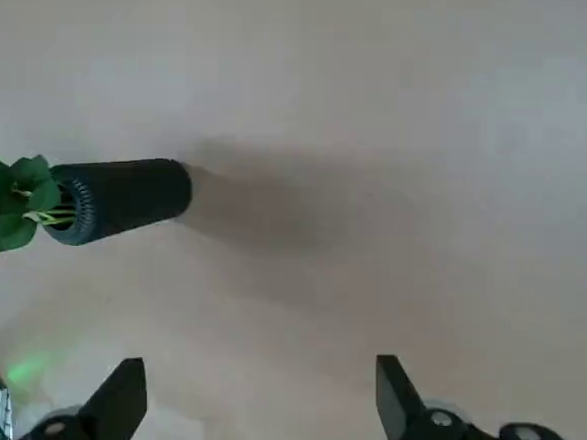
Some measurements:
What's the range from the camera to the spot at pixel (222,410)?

64.9 cm

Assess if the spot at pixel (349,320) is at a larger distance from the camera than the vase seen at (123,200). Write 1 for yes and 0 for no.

1

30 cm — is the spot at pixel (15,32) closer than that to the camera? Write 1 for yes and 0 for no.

0

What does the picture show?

A dark vase with green leaves lies on its side on a pale surface, with two black gripper fingers at the bottom edge.

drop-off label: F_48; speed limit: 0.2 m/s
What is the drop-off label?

F_48

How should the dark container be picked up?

Gently around the middle, avoiding the leaves

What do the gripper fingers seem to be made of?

Black plastic or metal, with metal screws

